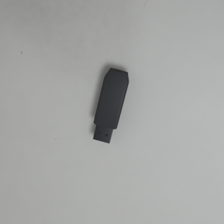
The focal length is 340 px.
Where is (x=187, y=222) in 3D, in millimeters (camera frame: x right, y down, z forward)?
(56, 82, 260)

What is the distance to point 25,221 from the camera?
27.6 cm

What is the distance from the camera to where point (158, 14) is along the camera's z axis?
212mm

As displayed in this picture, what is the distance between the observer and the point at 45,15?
220 millimetres

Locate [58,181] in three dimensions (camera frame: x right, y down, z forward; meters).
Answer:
(-0.041, 0.052, 0.261)

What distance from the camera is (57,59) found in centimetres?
22.9

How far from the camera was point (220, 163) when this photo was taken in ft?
0.791

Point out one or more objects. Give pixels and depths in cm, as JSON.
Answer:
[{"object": "USB stick", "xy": [110, 104], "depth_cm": 22.7}]

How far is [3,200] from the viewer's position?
0.893 feet

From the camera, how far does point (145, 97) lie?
231mm

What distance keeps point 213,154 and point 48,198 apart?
0.420 feet

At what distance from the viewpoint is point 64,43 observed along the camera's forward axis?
22.5cm
